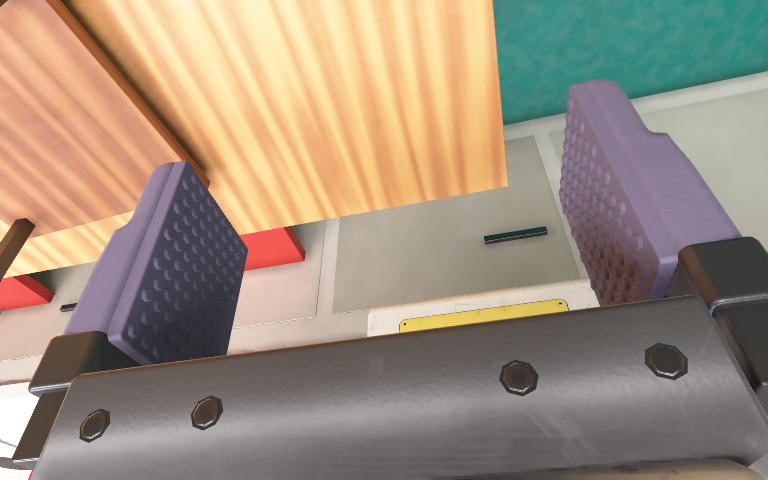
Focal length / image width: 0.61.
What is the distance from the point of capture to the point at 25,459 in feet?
0.25

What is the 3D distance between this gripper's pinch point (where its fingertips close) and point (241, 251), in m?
0.05

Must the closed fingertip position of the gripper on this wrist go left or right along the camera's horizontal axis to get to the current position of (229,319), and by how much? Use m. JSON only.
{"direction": "left", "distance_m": 0.042}

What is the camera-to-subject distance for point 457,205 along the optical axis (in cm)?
154.6

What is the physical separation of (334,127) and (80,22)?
0.39 meters

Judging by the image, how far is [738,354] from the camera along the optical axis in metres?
0.07

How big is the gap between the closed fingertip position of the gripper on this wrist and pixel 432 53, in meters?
0.64

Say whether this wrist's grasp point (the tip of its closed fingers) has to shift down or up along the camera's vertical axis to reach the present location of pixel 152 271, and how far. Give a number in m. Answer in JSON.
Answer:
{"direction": "down", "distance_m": 0.023}

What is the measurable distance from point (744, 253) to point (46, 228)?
1.11 meters

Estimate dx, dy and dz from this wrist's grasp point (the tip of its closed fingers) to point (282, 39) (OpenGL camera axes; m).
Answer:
(-0.147, 0.274, -0.560)

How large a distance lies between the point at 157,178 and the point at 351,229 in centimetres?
148.2

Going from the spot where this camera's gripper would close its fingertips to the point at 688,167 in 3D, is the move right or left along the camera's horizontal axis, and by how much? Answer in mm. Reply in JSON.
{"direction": "right", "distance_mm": 55}

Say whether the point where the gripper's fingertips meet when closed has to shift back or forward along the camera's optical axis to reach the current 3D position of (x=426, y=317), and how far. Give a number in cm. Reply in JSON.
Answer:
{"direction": "forward", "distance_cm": 48.5}

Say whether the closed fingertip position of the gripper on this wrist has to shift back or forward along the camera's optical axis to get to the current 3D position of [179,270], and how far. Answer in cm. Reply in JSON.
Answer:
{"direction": "back", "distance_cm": 1.9}

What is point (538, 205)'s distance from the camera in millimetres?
1461

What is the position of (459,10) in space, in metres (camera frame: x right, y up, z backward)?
(0.104, 0.317, -0.659)

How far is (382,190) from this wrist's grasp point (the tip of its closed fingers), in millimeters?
794

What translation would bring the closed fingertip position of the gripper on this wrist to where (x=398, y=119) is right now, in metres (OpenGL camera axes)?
(0.024, 0.185, -0.665)

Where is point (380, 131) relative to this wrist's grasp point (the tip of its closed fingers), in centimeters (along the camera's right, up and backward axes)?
(-0.6, 16.9, -68.4)

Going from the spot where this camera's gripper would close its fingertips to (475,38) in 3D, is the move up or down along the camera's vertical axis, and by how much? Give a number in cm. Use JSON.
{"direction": "up", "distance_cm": 27.5}
